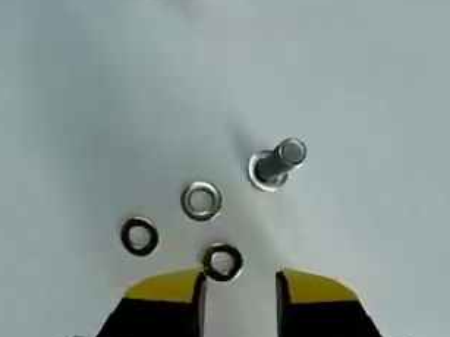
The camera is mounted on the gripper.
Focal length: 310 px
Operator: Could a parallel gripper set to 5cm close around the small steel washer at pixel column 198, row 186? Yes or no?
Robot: yes
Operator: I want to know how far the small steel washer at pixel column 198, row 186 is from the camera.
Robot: 15cm from the camera.
